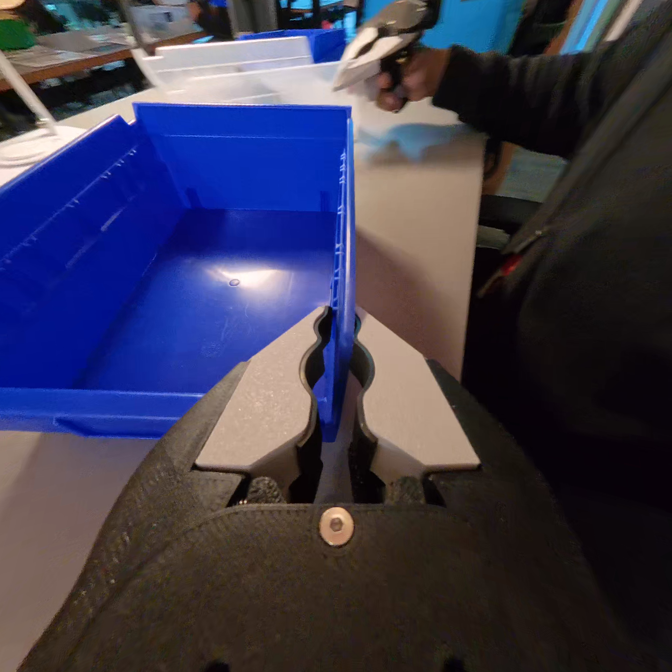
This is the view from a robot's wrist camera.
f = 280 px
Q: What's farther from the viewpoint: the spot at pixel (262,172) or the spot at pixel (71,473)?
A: spot at pixel (262,172)
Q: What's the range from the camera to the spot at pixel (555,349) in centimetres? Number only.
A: 23.3
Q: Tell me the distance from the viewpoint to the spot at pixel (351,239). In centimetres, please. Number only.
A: 14.5
